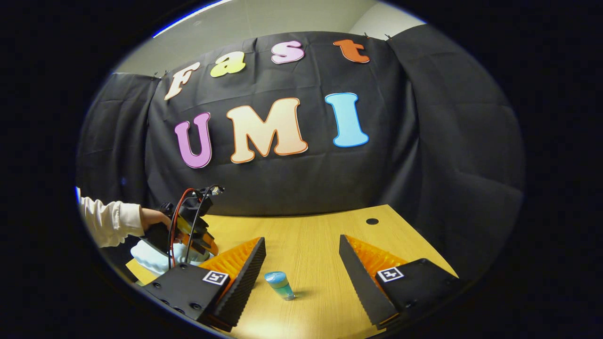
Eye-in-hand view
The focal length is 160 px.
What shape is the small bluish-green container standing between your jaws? Roughly cylindrical
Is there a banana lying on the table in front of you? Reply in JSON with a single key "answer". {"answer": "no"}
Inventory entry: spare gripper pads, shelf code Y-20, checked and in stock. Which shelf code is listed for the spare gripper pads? The spare gripper pads are listed under shelf code Y-20.
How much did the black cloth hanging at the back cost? I can't tell what the black cloth cost from a photo.
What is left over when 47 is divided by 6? Dividing 47 by 6 leaves a remainder of 5.
I want the one farther from the camera, the small blue bottle at <279, 284> or the spot at pixel <365, 128>. Reply in plain English. The more distant is the spot at pixel <365, 128>.
